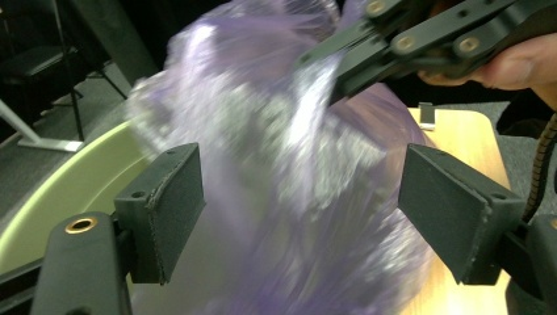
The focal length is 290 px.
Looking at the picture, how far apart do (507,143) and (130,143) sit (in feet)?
5.058

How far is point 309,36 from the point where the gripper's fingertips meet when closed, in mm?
93

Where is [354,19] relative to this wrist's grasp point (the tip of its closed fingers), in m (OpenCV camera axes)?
(0.027, -0.075, 0.024)

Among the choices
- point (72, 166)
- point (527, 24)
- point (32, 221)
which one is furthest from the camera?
point (72, 166)

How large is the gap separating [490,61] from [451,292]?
25.2 cm

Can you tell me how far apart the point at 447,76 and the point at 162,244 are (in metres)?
0.124

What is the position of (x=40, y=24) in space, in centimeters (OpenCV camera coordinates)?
(-148.4, -83.1, 176.2)

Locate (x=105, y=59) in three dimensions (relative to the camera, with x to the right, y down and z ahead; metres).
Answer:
(-1.313, -0.745, 2.150)

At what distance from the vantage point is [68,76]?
1614 mm

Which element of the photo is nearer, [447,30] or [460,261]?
[460,261]

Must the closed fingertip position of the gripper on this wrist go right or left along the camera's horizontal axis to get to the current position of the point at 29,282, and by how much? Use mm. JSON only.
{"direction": "left", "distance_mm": 61}

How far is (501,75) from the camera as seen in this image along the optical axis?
11.4 centimetres

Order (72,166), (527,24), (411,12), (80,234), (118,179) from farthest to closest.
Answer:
(118,179) > (72,166) > (411,12) > (527,24) > (80,234)

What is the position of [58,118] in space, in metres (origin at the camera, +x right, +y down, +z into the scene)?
(-1.453, -0.257, 1.866)

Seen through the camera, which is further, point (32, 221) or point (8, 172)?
point (8, 172)

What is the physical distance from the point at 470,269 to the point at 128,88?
7.434ft

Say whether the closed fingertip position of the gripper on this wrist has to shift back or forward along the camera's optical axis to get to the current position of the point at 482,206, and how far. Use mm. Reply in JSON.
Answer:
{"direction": "back", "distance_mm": 49}

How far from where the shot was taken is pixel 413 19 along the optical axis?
0.133 metres

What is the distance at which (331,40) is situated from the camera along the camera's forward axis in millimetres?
127

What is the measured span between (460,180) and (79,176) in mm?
224

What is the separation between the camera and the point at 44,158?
1.620 m

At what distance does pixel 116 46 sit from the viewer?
1.269m

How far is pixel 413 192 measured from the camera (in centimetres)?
9.4

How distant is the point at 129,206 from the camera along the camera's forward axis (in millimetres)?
66

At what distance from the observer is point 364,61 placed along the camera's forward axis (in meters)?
0.118

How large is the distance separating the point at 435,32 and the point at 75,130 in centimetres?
209.7

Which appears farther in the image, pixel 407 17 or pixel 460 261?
pixel 407 17
